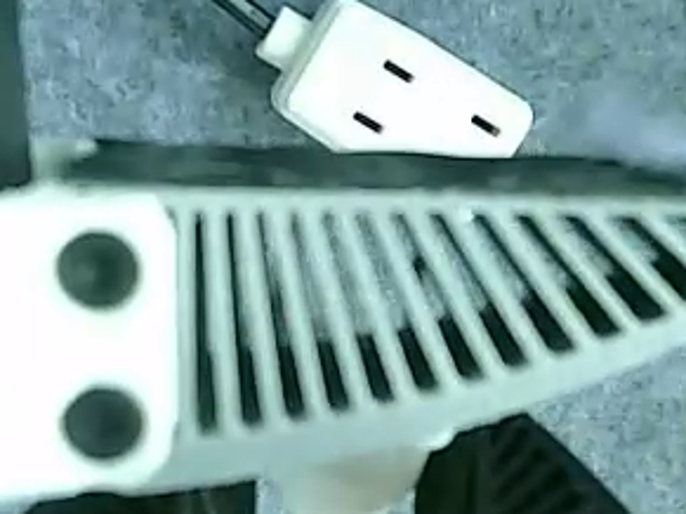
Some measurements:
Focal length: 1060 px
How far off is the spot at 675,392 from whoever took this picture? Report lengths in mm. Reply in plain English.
The z-distance from the camera to the spot at 675,392 is 258 millimeters.

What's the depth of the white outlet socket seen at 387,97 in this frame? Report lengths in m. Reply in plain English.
In this image, the depth of the white outlet socket seen at 387,97 is roughly 0.216 meters.

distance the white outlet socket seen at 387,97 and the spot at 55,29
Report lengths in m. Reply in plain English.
The distance of the white outlet socket seen at 387,97 from the spot at 55,29 is about 0.072 meters.

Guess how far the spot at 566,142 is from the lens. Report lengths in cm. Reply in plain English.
The distance from the camera to the spot at 566,142 is 23.8 centimeters.

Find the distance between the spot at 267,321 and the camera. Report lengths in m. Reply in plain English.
The spot at 267,321 has a depth from the camera of 0.075 meters.

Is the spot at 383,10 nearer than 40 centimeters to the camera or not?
yes

